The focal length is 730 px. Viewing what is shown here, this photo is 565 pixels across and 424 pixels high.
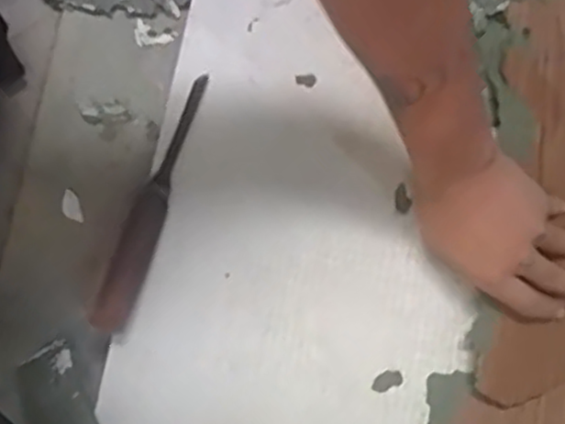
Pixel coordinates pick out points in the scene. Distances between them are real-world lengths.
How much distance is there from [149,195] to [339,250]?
16.7 cm

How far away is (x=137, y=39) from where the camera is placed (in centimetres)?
72.5

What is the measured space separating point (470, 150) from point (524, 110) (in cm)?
16.7

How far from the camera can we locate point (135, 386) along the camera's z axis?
565mm

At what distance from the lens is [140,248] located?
0.579 meters

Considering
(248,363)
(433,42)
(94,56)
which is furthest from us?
(94,56)

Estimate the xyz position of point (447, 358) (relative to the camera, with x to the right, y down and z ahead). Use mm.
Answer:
(135, 121, 602)

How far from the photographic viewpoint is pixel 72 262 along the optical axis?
0.646 m

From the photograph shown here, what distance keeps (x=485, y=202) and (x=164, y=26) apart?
365 millimetres

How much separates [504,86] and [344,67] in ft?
0.455

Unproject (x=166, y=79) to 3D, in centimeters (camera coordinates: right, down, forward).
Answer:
(-11.2, -12.5, 70.7)

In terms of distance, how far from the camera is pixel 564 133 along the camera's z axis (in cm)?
68.8

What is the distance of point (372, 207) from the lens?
639 mm

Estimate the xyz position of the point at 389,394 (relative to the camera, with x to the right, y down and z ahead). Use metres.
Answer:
(0.087, 0.149, 0.591)

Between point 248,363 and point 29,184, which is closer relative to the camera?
point 248,363

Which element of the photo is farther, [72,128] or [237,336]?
[72,128]

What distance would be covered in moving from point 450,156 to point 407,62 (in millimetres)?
88

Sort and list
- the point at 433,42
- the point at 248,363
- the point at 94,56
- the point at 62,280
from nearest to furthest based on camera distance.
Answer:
the point at 433,42, the point at 248,363, the point at 62,280, the point at 94,56

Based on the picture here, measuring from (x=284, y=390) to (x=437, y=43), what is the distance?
0.285m

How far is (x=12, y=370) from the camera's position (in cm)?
61.3

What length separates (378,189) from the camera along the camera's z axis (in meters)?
0.645

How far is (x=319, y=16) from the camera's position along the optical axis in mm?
692

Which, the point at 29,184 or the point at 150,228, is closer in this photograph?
the point at 150,228
